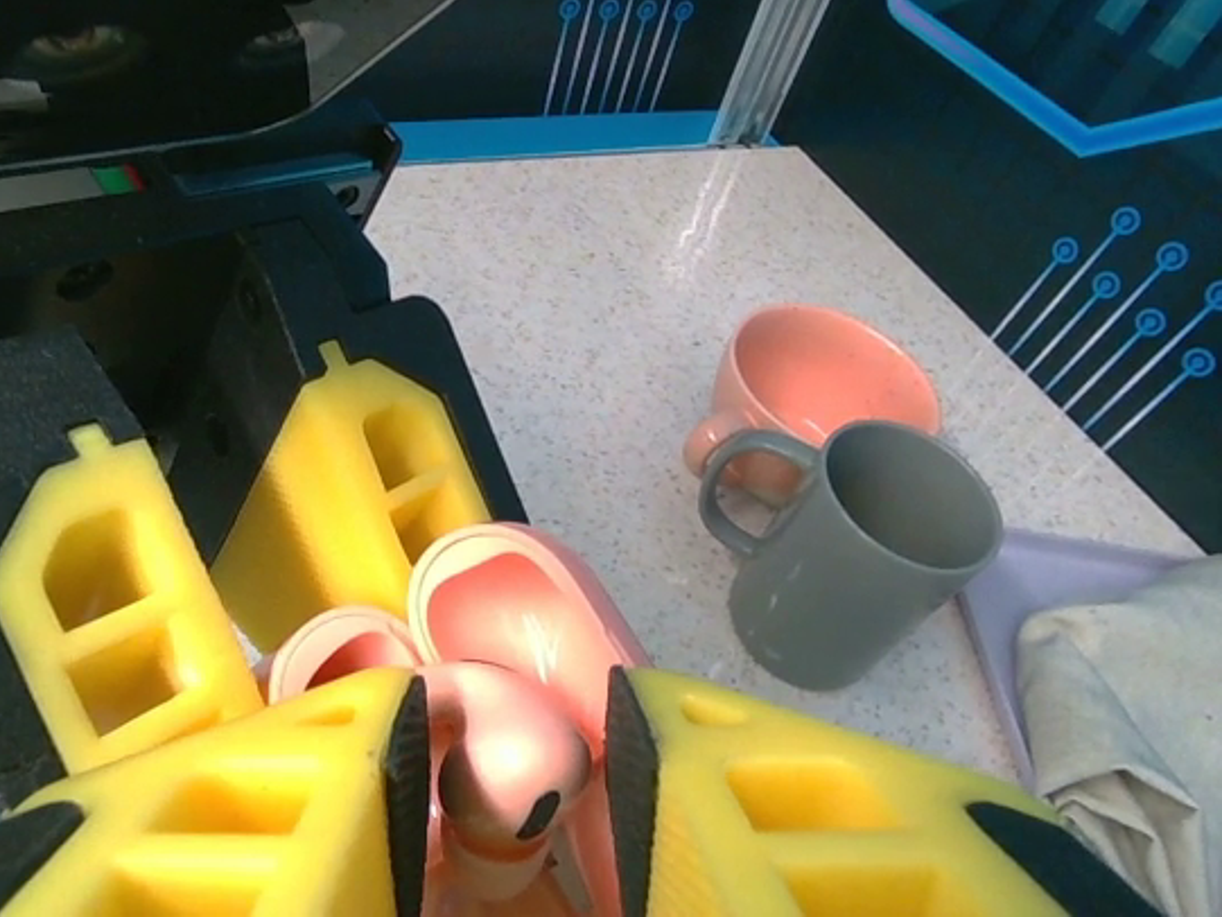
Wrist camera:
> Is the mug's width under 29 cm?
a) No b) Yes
b
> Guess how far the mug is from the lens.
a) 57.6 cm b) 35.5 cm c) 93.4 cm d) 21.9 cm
b
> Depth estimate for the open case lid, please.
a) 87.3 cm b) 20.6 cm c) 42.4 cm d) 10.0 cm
d
